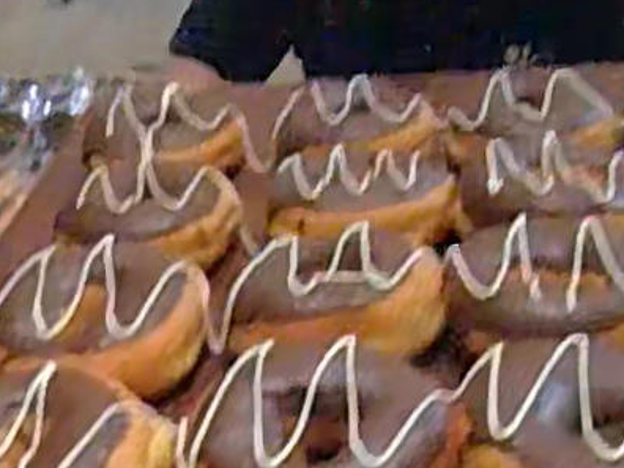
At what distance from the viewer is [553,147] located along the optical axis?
0.560m

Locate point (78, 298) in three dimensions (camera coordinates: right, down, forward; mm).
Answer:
(-106, 30, 468)

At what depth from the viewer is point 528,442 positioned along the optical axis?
14.02 inches

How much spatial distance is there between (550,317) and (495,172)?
0.127 m

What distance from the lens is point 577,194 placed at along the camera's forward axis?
519mm

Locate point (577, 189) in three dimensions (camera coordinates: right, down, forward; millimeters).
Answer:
(133, -22, 524)

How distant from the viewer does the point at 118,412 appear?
38.4cm

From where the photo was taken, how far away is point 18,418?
39.0 centimetres

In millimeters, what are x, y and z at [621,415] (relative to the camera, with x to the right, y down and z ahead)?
(112, 66, 372)

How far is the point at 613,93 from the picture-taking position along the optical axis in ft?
2.069

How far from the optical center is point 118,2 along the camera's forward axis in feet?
7.360

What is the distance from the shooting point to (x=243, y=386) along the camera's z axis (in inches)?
15.20

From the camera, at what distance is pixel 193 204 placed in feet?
1.774
